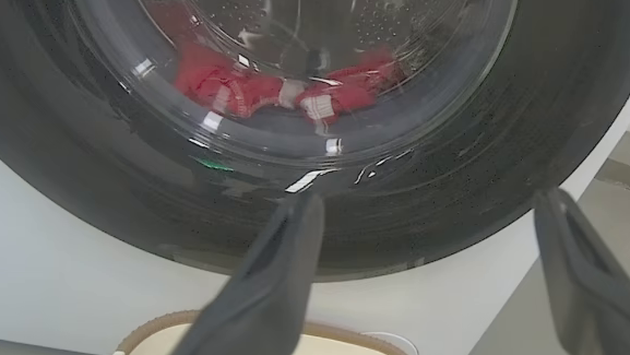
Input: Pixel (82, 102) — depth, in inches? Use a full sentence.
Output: The distance between the lens and pixel (82, 102) is 16.3 in.
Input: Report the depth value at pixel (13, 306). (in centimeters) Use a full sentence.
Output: Pixel (13, 306) sits 57.3 cm from the camera.
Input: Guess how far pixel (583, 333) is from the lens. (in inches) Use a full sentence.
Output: From the viewpoint of this photo, pixel (583, 333) is 2.8 in away.
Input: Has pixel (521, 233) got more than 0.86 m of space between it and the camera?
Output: no
